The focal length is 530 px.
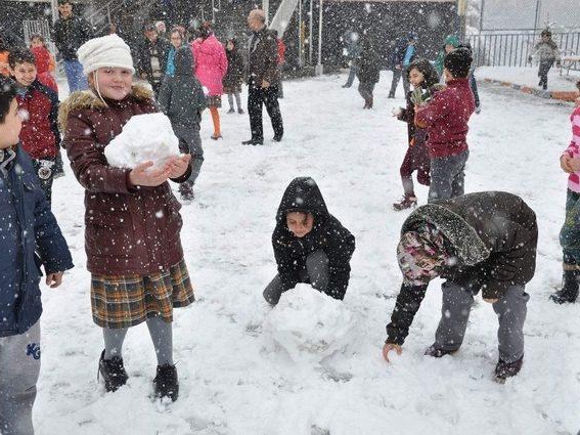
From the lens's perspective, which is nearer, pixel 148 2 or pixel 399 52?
pixel 399 52

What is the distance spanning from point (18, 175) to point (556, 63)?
1988 centimetres

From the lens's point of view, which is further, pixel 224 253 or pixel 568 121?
pixel 568 121

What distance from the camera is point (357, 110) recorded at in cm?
1252

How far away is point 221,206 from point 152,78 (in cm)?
625

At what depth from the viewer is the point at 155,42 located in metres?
10.9

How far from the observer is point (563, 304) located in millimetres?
4006

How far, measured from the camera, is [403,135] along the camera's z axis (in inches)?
388

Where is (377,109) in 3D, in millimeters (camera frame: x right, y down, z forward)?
(2094, -2581, 12627)

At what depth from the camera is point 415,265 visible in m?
2.69

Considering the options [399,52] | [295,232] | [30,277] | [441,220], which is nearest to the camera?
[30,277]

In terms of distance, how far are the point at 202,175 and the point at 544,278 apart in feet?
15.4

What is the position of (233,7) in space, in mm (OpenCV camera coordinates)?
(-2029, -7566, 19115)

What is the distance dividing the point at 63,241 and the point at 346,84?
48.5 feet

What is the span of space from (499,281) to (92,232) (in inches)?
83.8

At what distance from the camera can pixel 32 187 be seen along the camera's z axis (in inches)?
89.1

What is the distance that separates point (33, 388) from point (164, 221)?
3.09ft

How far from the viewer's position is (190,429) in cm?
283

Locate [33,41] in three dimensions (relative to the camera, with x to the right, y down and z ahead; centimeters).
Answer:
(-498, -341, 1026)

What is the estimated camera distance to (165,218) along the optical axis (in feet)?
8.67

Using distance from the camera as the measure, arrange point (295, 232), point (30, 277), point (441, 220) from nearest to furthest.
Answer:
point (30, 277)
point (441, 220)
point (295, 232)

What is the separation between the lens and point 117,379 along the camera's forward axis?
3042 millimetres

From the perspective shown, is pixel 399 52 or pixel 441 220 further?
pixel 399 52
